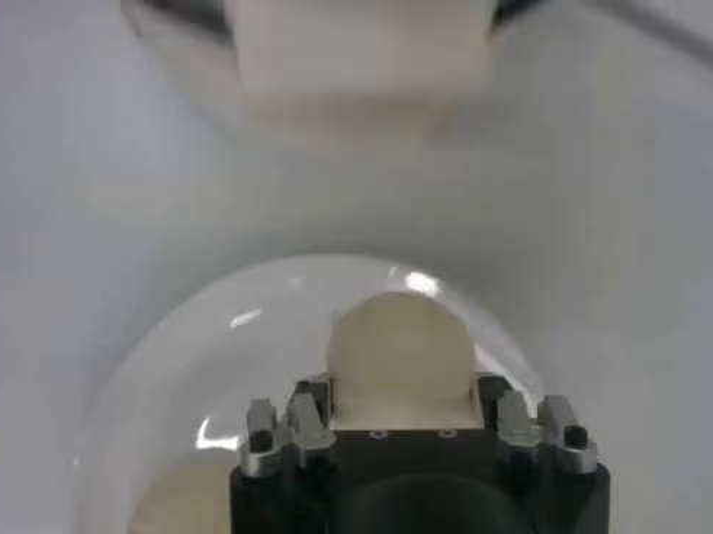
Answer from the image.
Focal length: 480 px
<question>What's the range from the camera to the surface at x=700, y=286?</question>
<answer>33.9 cm.</answer>
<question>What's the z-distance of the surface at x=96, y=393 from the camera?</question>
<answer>30.9 cm.</answer>
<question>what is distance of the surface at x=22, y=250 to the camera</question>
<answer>31.4 cm.</answer>
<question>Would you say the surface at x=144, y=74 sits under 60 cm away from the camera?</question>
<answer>Yes.</answer>
